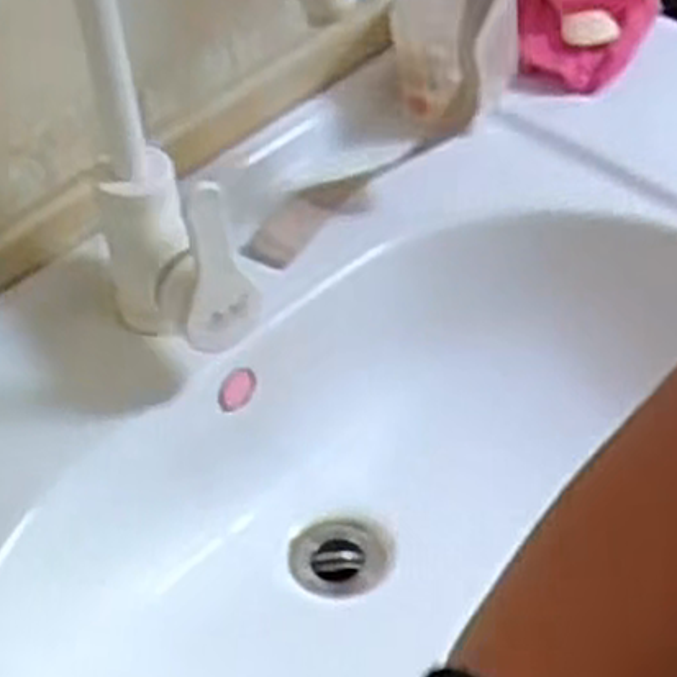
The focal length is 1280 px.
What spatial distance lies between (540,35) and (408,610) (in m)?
0.440

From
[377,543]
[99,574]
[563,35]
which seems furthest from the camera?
[563,35]

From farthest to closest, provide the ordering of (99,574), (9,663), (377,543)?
(377,543)
(99,574)
(9,663)

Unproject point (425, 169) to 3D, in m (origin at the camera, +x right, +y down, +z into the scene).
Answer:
(0.057, -0.111, 0.862)

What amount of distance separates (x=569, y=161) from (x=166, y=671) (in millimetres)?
431

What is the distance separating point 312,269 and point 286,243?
0.033 metres

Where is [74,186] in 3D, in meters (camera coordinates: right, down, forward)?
(-0.166, -0.095, 0.802)

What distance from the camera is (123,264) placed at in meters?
0.785

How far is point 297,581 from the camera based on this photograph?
0.814 meters

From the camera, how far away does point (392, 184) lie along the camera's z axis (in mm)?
868

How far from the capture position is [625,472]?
1.362ft

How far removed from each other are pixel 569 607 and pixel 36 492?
0.415 meters

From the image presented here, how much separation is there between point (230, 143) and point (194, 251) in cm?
22.6

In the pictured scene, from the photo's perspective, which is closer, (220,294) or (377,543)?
(220,294)

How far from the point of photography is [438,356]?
0.878 metres

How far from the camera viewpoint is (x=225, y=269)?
70.0 centimetres

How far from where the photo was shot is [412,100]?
94.1 cm

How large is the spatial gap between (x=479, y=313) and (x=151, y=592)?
0.294m

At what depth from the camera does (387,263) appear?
33.66 inches

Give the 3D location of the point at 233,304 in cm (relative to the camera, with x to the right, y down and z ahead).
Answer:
(-5.9, -1.9, 71.3)

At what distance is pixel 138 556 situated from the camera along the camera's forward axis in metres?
0.761

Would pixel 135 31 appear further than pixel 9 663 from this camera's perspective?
Yes

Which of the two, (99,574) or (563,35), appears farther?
(563,35)
